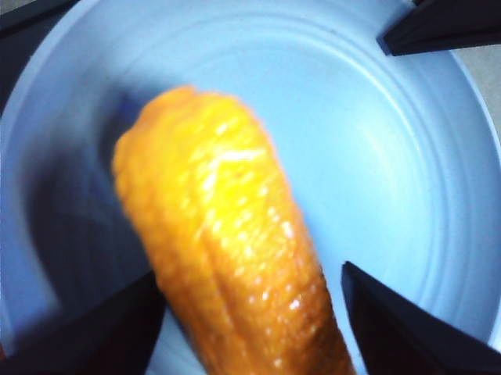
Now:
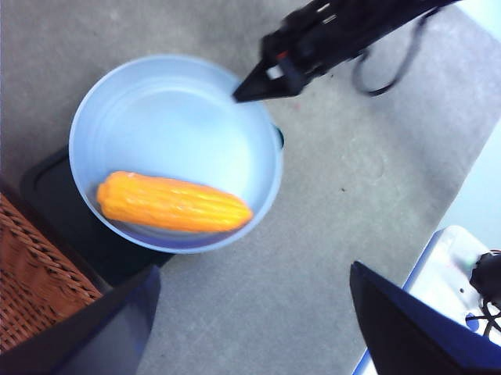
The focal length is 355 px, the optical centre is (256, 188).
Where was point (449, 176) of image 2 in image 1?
out of view
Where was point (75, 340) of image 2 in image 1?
on the gripper
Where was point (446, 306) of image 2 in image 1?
out of view
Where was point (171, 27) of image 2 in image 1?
out of view
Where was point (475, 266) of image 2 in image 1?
out of view
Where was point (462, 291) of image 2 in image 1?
out of view
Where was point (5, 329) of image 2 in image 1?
out of view
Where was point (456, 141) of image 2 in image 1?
out of view
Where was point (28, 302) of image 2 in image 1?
out of view
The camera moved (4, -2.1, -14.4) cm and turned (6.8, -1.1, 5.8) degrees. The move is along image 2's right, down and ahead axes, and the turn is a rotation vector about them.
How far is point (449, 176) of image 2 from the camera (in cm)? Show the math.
Match in image 1: out of view, so can't triangulate
Depth ≈ 53.1 cm
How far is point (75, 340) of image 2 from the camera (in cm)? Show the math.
Match in image 1: it moves with the camera, so can't triangulate
Depth ≈ 7.7 cm
